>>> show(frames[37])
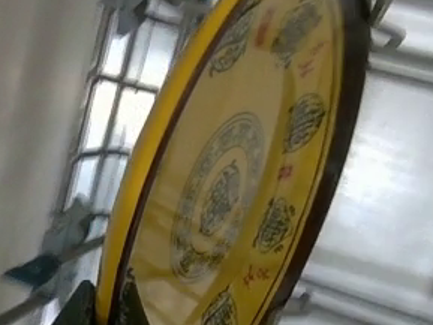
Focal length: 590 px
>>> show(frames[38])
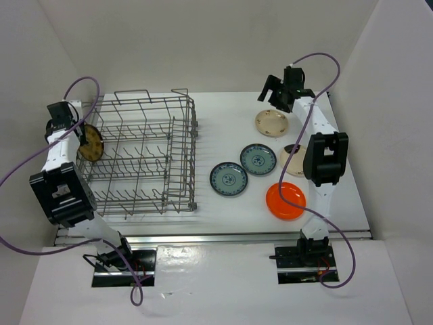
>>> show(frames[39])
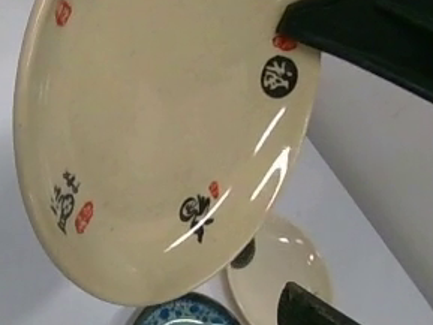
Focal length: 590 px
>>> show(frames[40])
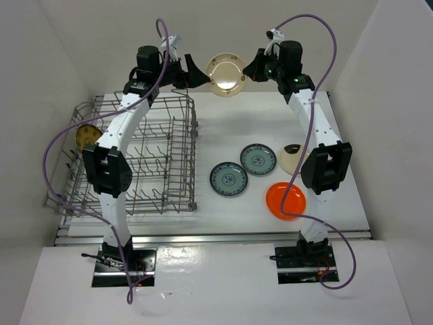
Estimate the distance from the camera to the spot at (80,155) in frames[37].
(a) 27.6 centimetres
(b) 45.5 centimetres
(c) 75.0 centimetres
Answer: (a)
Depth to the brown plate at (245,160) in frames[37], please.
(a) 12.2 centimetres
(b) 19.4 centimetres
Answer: (b)
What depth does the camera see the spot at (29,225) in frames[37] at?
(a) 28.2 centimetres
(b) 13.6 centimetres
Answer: (a)
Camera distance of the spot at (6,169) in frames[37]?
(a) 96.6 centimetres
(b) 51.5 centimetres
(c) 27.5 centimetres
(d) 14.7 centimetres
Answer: (c)
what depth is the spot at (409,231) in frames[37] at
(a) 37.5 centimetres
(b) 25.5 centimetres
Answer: (b)
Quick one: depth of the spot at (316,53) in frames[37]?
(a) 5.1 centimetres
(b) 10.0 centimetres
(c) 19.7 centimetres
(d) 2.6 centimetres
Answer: (c)
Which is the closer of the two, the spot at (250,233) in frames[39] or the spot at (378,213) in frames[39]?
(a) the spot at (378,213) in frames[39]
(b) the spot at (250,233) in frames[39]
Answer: (b)
